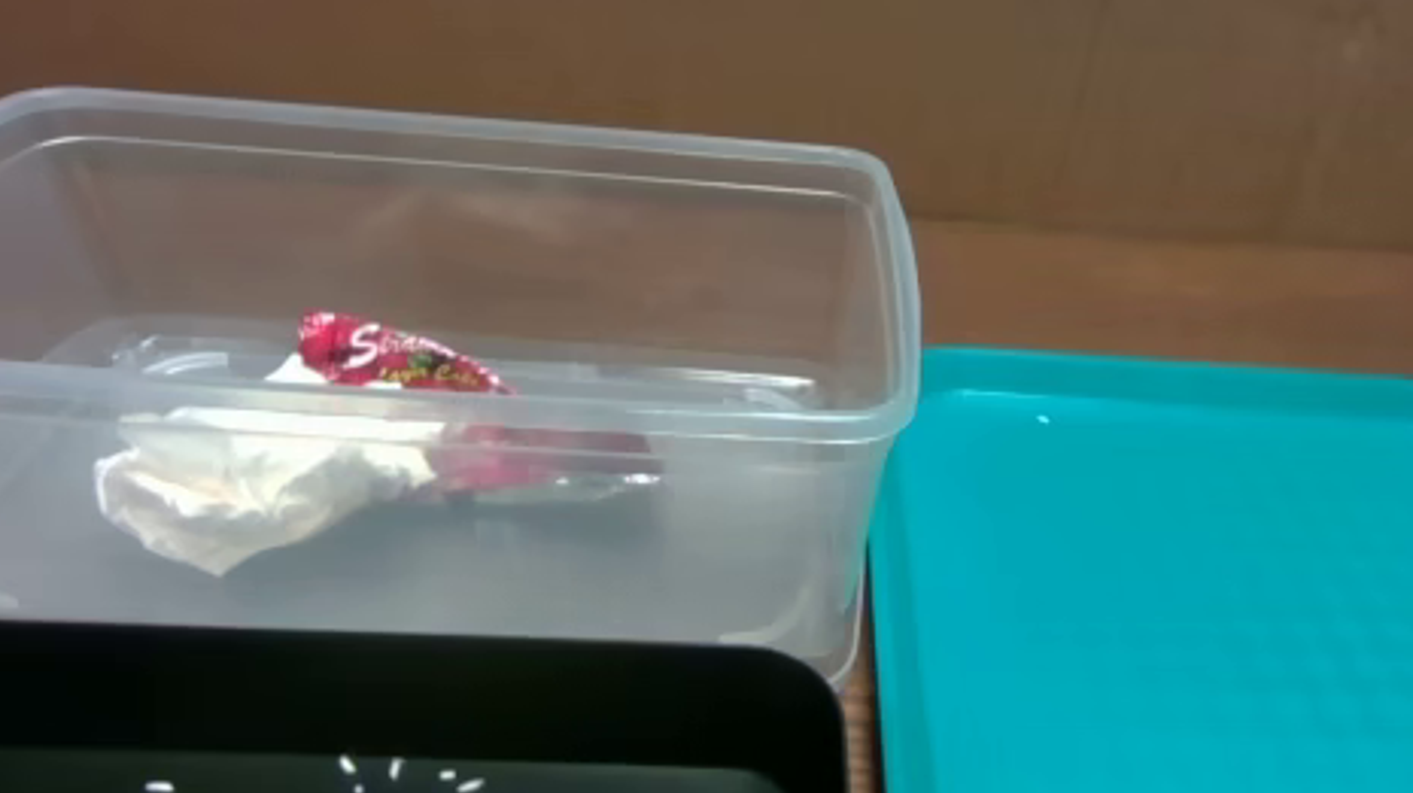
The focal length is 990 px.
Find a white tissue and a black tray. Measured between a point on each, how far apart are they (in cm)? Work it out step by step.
White tissue: pixel (229, 481), depth ≈ 26.4 cm
Black tray: pixel (676, 739), depth ≈ 27.0 cm
Difference in the image plane ≈ 13.9 cm
Depth difference = 27.0 - 26.4 = 0.6 cm
Total distance = √(difference in the image plane² + depth difference²) = √(13.9² + 0.6²) = 13.9 cm
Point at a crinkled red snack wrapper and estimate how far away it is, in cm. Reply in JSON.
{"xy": [499, 466], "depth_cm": 24.7}
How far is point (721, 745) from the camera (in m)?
0.271
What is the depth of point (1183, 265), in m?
0.573
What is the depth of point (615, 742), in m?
0.270
